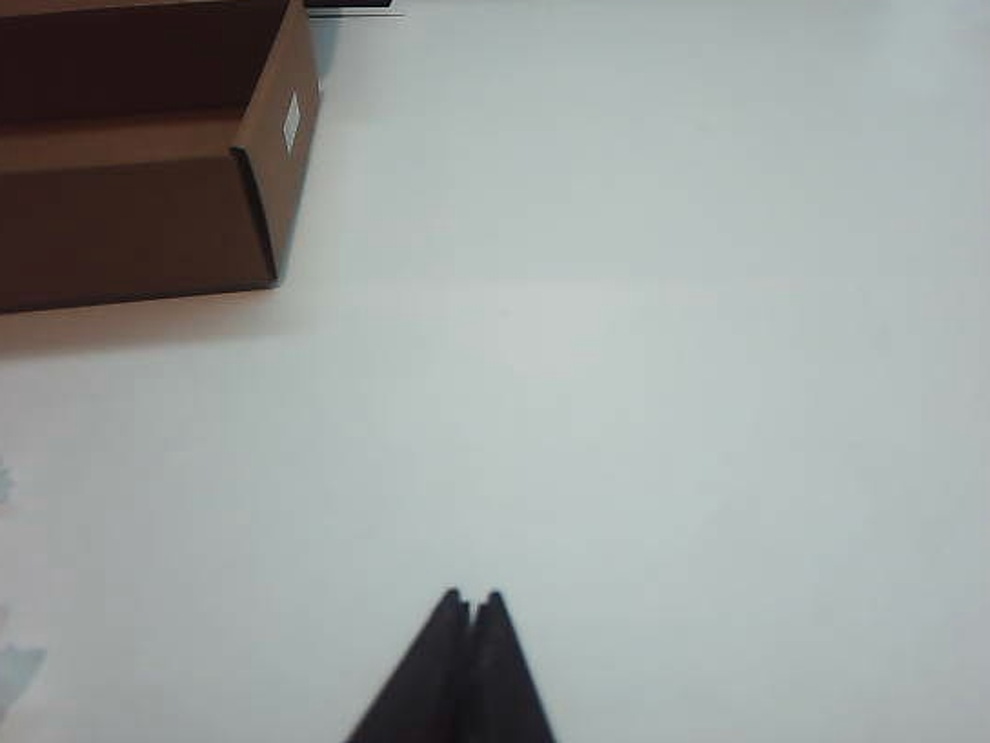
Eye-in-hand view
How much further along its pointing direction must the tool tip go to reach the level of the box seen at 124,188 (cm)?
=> 21.5 centimetres
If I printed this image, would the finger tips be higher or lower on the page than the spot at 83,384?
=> Lower
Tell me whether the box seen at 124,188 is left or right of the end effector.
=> Left
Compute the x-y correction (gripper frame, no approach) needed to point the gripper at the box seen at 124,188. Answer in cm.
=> Left 15.2 centimetres, down 4.1 centimetres
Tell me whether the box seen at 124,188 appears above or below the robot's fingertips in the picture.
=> Above
